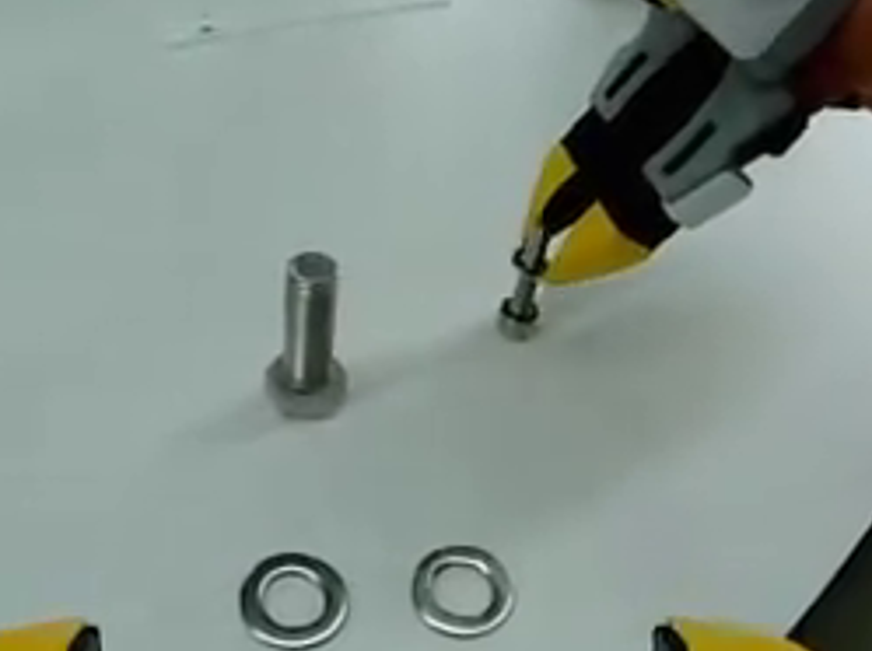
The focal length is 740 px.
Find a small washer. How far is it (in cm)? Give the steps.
Location: (292, 635)
Edge pixels: (239, 602), (348, 602)
Apparent span = 348 − 239 = 109 px
True span ≈ 3.7 cm
Distance from the camera = focal length × true span ÷ apparent span = 740 × 3.7 ÷ 109 = 25.1 cm
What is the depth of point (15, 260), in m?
0.356
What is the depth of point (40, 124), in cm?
46.3
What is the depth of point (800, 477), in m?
0.291
